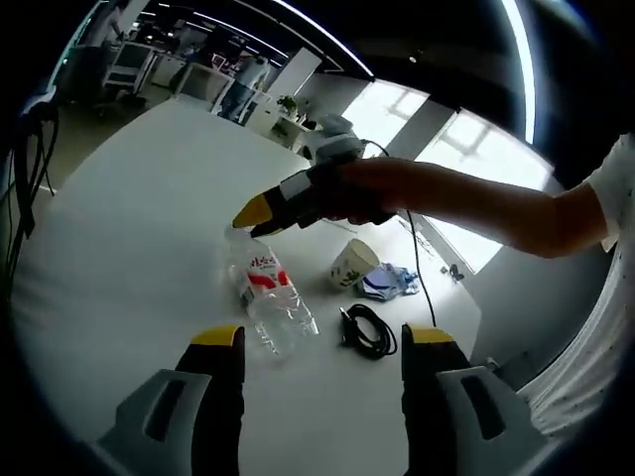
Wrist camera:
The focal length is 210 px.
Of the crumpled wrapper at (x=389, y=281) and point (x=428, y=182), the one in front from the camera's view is point (x=428, y=182).
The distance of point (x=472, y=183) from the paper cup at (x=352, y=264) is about 220 millimetres.
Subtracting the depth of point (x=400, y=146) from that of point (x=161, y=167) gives -2703 millimetres.
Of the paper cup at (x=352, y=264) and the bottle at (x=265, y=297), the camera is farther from the paper cup.
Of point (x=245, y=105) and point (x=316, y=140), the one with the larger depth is point (x=245, y=105).
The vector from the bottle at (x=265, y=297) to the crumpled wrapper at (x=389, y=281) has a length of 394 millimetres.
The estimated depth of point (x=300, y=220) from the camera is 255 millimetres.
